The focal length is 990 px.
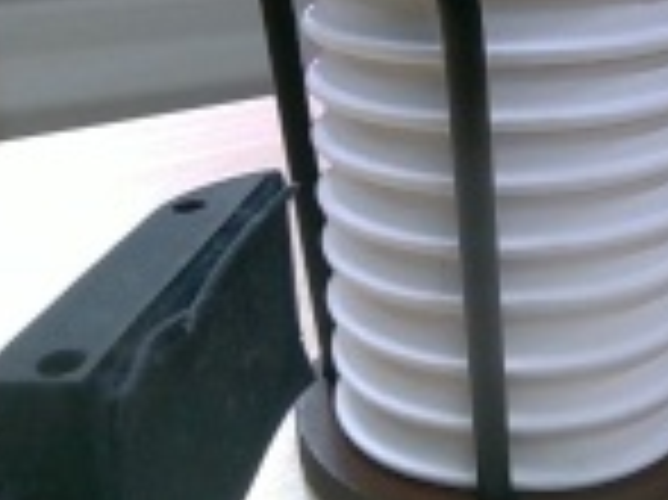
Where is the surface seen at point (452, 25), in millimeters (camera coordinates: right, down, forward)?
(18, -35, 151)

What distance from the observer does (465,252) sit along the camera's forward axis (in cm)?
17.0

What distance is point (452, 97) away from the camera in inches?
6.20

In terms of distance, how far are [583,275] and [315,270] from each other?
74mm

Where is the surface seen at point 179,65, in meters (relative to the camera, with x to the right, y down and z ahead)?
(-0.225, -0.281, 1.561)

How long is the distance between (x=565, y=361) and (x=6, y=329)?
0.624 feet

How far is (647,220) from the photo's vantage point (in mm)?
177

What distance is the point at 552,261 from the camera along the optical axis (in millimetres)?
177

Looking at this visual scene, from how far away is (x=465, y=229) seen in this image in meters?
0.167

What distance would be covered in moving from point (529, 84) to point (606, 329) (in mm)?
51

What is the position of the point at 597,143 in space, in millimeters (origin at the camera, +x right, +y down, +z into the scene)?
(46, -19, 169)

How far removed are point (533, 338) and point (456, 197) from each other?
3.5 cm

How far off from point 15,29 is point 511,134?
1.375m

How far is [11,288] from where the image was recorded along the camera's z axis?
13.61 inches

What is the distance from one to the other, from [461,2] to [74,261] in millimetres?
243

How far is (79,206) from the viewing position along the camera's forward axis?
1.357 feet

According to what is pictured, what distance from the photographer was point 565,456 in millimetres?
193

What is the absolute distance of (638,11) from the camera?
16.1cm
